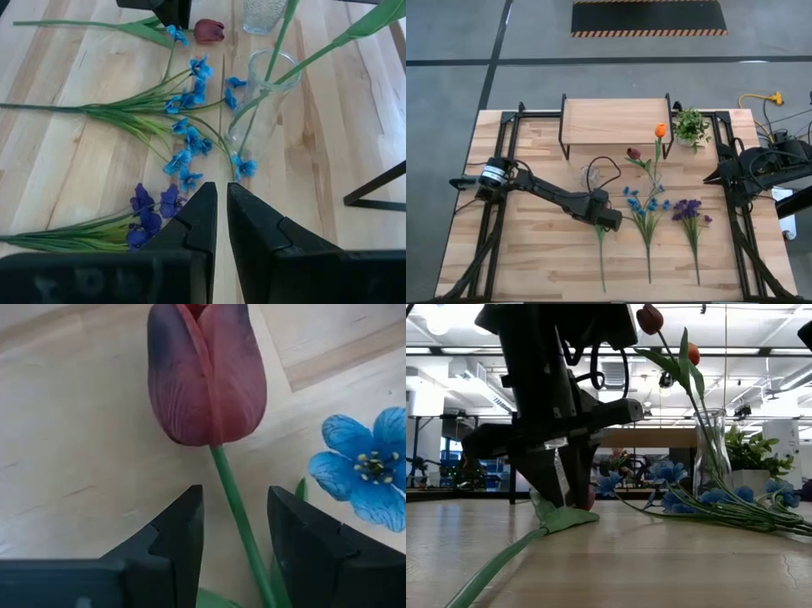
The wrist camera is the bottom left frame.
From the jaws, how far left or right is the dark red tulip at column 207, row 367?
left 1.1 cm

